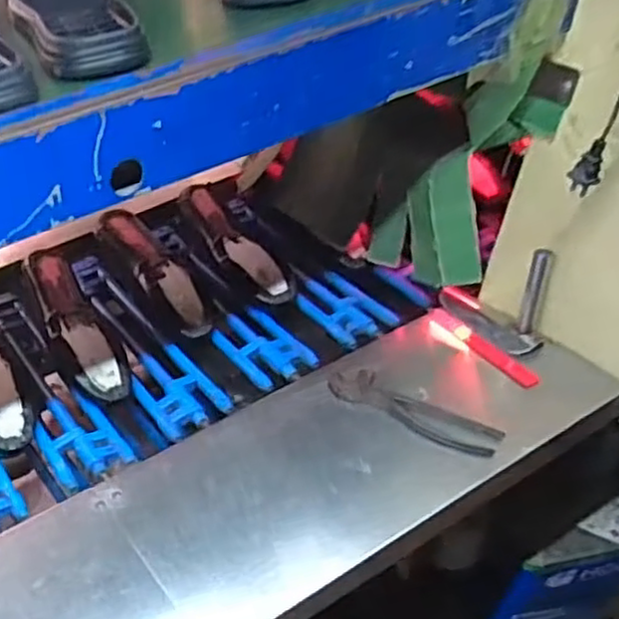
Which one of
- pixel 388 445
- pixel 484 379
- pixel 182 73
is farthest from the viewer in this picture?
pixel 484 379

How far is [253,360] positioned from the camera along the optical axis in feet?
3.206

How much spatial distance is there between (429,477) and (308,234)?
1.711ft

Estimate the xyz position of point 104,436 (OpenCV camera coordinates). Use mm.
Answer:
(-261, 163, 852)

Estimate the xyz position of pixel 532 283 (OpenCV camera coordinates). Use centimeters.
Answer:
(27.0, -2.5, 98.9)

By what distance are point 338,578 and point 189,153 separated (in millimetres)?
421

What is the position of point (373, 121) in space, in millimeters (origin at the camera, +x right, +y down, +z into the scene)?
(74, -248, 1039)

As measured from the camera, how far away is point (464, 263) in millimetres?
997

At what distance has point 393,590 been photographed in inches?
57.48

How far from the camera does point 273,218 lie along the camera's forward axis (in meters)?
1.259

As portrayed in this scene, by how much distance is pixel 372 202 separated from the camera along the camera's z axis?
1090 millimetres

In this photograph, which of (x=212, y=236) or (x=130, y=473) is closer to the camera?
(x=130, y=473)

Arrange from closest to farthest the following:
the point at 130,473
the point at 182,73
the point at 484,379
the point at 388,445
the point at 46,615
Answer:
the point at 182,73
the point at 46,615
the point at 130,473
the point at 388,445
the point at 484,379

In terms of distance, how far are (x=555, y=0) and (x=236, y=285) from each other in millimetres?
501

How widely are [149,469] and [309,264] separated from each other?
54.8 cm

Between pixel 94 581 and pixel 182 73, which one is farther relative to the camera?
pixel 94 581

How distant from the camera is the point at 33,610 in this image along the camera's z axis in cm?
62.3

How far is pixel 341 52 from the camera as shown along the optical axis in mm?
624

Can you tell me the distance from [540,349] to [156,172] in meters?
0.646

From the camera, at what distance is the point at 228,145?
23.29 inches

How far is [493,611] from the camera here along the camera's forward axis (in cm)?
136.3

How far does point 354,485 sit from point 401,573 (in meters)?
0.775
